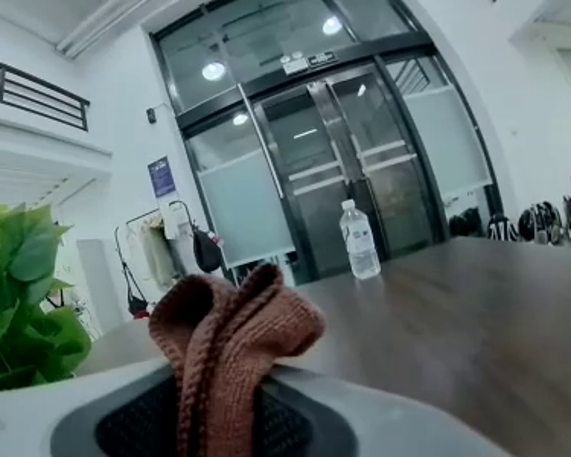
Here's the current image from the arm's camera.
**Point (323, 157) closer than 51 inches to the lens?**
no

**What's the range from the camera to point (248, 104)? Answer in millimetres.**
2588 millimetres

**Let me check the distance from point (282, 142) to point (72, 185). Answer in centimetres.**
298.1 centimetres

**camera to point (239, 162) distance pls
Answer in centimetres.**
271.0 centimetres

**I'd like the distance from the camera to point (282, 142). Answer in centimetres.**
266.7 centimetres

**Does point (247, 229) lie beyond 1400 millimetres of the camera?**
yes

